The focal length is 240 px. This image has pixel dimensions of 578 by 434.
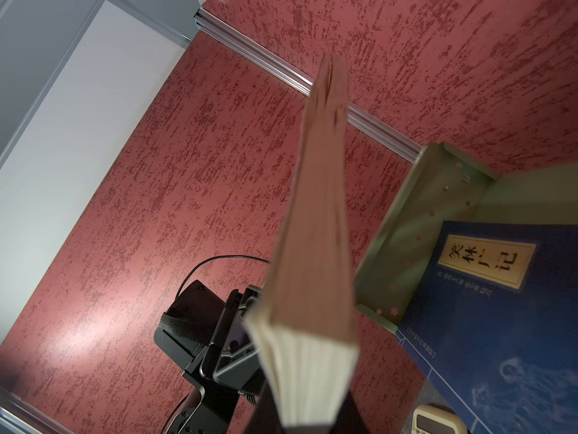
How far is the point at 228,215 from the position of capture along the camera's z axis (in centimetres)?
64.9

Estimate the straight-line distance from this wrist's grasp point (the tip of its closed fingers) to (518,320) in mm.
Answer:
143

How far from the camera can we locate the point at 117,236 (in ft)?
2.124

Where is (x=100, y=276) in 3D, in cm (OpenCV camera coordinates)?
(-47.5, 14.0, 64.4)

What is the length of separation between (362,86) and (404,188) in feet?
1.269

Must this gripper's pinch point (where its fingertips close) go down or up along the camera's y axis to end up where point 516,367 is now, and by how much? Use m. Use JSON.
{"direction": "down", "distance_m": 0.031}

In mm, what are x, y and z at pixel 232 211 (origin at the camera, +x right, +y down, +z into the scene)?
(-146, -14, 649)

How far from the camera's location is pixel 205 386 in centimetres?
7.4

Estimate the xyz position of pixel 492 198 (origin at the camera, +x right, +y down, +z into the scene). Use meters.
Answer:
(0.219, -0.019, 0.249)

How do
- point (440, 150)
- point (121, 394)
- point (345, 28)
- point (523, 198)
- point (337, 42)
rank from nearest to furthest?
point (523, 198), point (440, 150), point (345, 28), point (337, 42), point (121, 394)

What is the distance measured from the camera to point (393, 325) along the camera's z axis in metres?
0.259

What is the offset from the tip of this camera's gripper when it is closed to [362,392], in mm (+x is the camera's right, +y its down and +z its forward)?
(184, 370, 526)

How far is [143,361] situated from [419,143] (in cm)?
87.9

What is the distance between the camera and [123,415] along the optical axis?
0.631 metres

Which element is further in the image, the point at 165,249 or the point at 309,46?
the point at 165,249

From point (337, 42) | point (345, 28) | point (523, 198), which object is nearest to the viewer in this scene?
point (523, 198)

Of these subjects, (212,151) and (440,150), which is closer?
(440,150)

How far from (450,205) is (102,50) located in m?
0.895

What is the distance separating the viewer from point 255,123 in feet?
2.166

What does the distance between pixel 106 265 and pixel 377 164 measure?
75.2 cm

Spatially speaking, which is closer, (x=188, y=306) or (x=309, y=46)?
(x=188, y=306)

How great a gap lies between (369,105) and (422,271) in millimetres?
462

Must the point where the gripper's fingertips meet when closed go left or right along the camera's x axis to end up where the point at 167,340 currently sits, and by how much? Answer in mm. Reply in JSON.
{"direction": "left", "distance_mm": 134}

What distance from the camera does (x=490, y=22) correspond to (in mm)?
297

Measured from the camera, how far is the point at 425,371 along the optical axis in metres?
0.196

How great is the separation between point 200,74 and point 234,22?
0.152 m

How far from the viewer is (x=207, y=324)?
0.259 m
